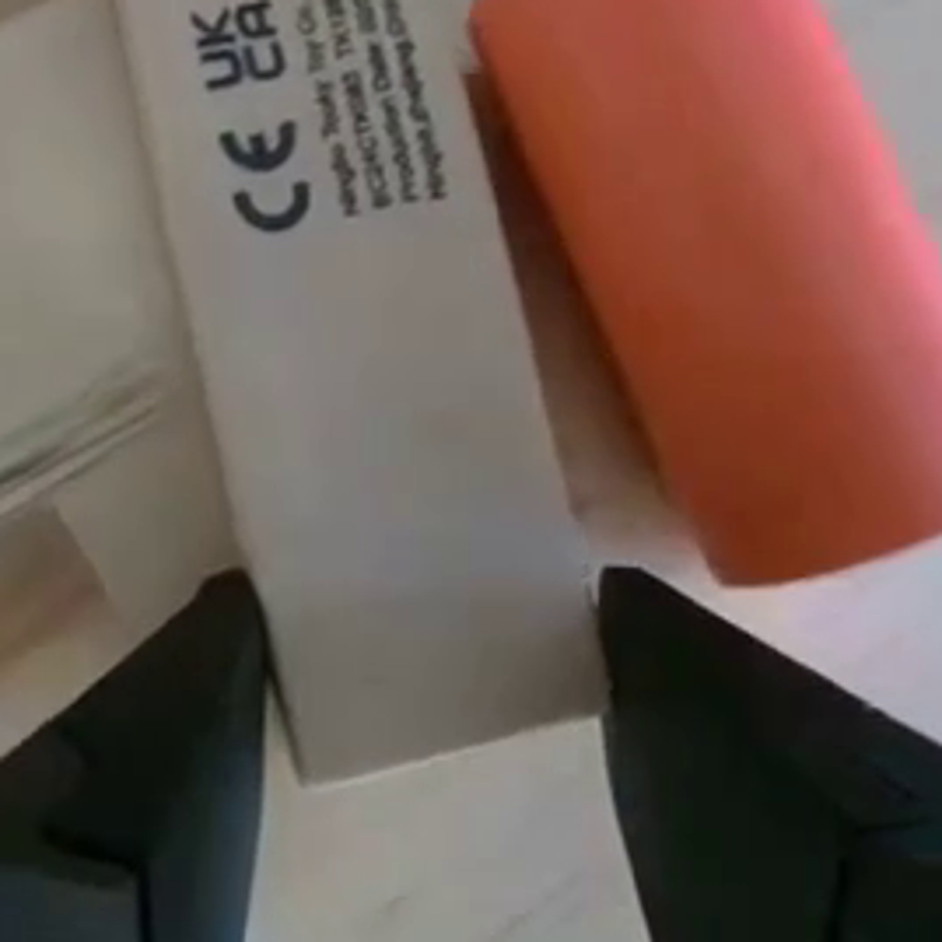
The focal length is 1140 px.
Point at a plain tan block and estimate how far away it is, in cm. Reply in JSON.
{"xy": [337, 250], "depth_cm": 10.6}
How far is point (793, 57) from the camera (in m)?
0.10
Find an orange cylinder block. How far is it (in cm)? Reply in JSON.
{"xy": [758, 215], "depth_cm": 10.1}
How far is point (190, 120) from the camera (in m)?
0.11
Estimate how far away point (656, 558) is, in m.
0.12
